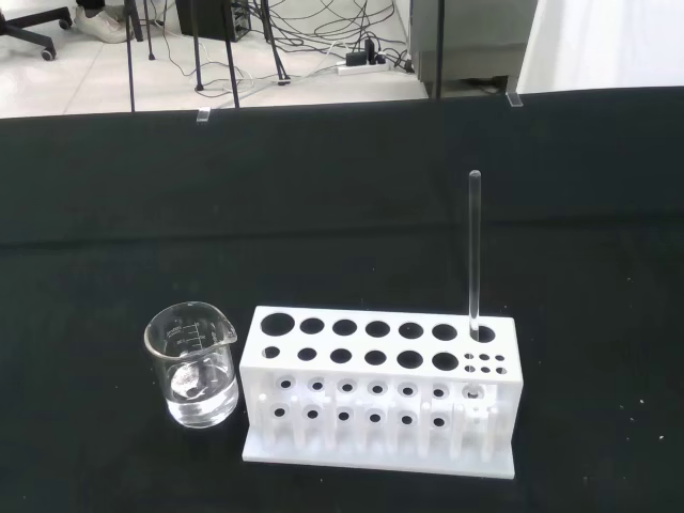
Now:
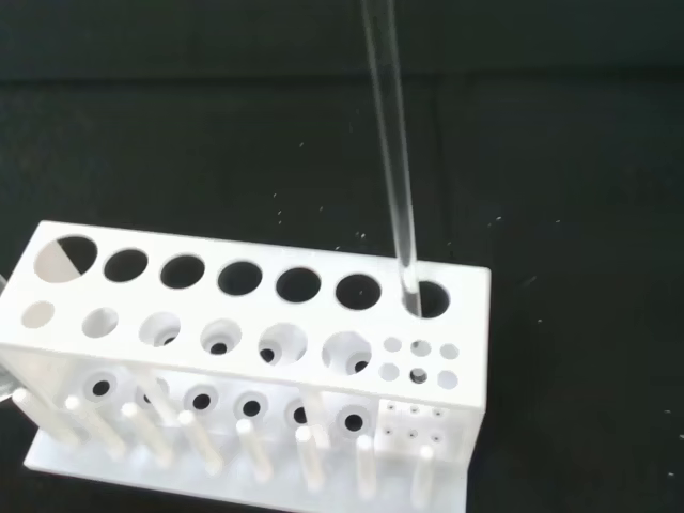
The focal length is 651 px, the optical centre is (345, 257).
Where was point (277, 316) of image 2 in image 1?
[404, 346]
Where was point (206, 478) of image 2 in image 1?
[357, 455]
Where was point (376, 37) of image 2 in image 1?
[471, 200]
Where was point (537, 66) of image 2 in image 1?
[514, 218]
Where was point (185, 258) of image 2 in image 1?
[344, 321]
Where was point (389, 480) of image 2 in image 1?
[467, 449]
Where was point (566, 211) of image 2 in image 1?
[546, 301]
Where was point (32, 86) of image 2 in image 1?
[187, 241]
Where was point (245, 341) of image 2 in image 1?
[389, 358]
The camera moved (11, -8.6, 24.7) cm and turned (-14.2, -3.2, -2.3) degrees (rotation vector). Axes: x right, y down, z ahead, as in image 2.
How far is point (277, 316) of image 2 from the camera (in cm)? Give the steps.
Same point in image 1: (404, 346)
Lens distortion: small
Corrected for the turn = (404, 346) rotated by (14.2, 3.2, 2.3) degrees = (440, 187)
Disparity in x = 440 - 277 = 163 px
Pixels from centre = 440 - 345 = 95 px
Depth = (focal length · move right - pixels from centre · move ahead) / disparity = (651 · 11 - 95 · 24.7) / 163 = (7161 - 2346.5) / 163 = 4814.5 / 163 = 29.5 cm
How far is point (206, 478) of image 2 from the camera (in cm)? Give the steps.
Same point in image 1: (357, 455)
Lens distortion: small
Corrected for the turn = (357, 455) rotated by (14.2, 3.2, 2.3) degrees = (388, 289)
Disparity in y = 289 - 478 = -189 px
Pixels from centre = 289 - 257 = 32 px
Depth = (focal length · move down - pixels from centre · move ahead) / disparity = (651 · (-8.6) - 32 · 24.7) / (-189) = (-5598.6 - 790.4) / (-189) = -6389 / (-189) = 33.8 cm
